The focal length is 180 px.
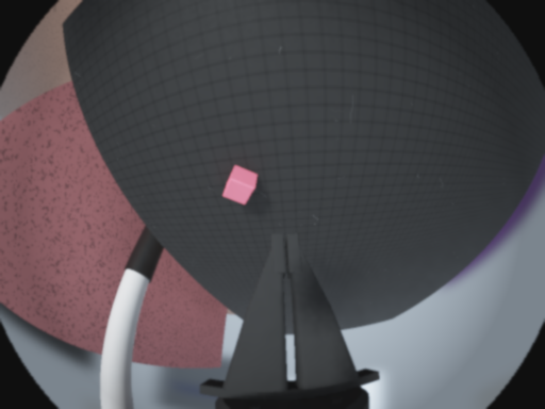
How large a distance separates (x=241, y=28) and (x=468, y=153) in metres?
0.306

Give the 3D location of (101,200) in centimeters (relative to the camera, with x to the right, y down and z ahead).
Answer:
(-52.5, -1.1, 39.2)

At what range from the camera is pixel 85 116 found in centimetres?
12.2

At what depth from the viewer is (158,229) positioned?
0.859ft

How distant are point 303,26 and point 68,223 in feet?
2.006

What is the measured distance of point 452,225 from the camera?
24.4 centimetres

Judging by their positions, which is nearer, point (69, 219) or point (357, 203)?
point (357, 203)

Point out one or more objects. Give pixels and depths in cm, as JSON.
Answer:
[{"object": "cube", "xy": [241, 184], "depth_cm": 16.7}]

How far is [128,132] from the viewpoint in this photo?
147 millimetres

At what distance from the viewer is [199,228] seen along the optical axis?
0.253 meters

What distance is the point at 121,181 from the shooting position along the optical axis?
19.4cm

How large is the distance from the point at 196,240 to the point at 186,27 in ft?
0.917

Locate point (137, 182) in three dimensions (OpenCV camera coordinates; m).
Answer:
(-0.177, -0.029, 0.195)

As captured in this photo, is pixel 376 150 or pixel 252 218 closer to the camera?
pixel 376 150

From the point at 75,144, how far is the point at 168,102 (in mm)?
479

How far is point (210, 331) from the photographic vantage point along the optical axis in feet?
3.170

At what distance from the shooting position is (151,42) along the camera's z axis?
0.290ft
